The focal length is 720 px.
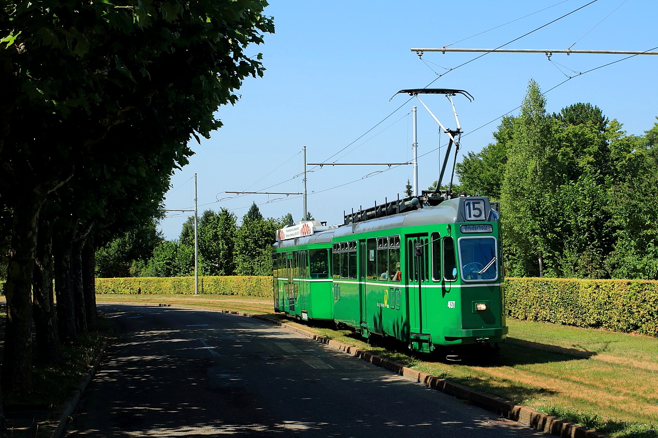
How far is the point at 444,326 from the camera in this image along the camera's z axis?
1497 centimetres

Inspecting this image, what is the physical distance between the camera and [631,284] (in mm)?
19281

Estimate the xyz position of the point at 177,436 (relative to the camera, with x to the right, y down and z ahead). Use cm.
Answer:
(-196, 281, 924)

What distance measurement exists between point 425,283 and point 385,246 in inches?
92.2

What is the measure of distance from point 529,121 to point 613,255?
80.1 ft

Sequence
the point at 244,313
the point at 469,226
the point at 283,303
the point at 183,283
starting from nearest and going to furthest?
1. the point at 469,226
2. the point at 283,303
3. the point at 244,313
4. the point at 183,283

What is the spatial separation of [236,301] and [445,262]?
39011 millimetres

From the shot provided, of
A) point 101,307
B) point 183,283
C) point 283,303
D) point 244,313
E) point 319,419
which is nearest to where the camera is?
point 319,419

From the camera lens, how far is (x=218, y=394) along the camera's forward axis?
12.6 metres

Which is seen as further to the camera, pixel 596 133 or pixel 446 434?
pixel 596 133

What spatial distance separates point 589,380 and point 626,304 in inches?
322

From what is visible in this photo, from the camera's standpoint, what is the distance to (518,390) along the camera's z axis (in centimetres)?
1130

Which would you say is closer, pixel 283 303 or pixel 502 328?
pixel 502 328

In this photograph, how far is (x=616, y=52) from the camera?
1483cm

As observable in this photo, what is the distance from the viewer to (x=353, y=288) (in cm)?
2053

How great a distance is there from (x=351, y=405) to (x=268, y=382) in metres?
3.09

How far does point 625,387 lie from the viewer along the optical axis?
11.5m

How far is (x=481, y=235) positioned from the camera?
49.9ft

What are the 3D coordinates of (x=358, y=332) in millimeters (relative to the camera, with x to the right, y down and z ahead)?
(882, 3358, 21141)

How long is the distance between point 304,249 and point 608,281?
10.7m

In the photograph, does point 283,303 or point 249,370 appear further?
point 283,303

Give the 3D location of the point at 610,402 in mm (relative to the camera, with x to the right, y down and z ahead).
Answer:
(4015, 2628, 10234)

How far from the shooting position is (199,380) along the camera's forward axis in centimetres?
1437
